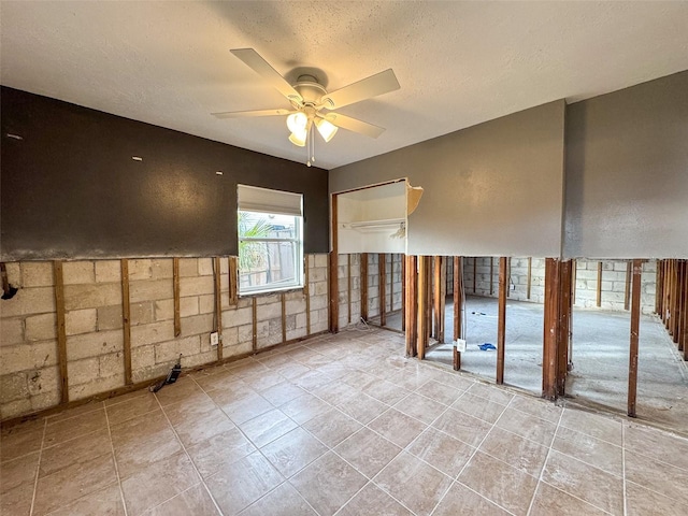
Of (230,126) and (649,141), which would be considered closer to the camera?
(649,141)

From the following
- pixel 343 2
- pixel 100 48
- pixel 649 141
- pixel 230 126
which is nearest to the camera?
pixel 343 2

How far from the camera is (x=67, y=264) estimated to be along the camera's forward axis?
2340 millimetres

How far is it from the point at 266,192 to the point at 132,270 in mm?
1715

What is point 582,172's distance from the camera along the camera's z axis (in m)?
2.33

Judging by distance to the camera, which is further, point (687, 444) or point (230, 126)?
point (230, 126)

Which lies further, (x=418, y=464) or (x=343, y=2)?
(x=418, y=464)

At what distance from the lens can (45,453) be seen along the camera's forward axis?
1864 mm

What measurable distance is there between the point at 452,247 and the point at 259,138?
2.43m

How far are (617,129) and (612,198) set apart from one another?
53 cm

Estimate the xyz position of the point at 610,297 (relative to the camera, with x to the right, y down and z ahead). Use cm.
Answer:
(579, 85, 604)

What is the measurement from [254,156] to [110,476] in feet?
10.4

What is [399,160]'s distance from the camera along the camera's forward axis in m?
3.40

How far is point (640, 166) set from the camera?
210 centimetres

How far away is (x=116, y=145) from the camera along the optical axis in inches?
101

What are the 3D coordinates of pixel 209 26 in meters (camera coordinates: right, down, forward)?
(-0.74, -1.27, 1.52)

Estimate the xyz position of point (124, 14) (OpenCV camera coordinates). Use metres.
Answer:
(-1.14, -1.27, 1.44)

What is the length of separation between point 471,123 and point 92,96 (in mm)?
3294

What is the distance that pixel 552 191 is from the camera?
2350mm

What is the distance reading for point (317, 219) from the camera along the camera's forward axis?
4203mm

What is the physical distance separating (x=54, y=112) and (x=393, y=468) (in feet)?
12.2

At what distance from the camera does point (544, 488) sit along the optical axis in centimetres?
156

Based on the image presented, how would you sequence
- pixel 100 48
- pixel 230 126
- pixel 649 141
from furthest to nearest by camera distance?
1. pixel 230 126
2. pixel 649 141
3. pixel 100 48
